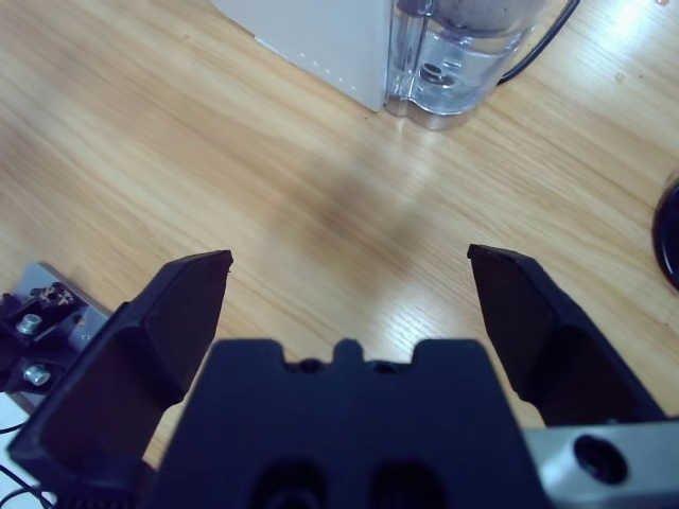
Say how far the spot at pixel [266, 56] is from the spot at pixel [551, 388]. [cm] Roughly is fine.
31 centimeters
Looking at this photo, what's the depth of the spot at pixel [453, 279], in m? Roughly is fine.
0.25 meters
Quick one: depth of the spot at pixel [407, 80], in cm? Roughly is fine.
21 centimeters
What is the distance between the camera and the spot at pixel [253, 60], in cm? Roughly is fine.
27 centimeters
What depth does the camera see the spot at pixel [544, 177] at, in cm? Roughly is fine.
25 centimeters
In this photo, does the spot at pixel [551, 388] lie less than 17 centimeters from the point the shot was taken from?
Yep
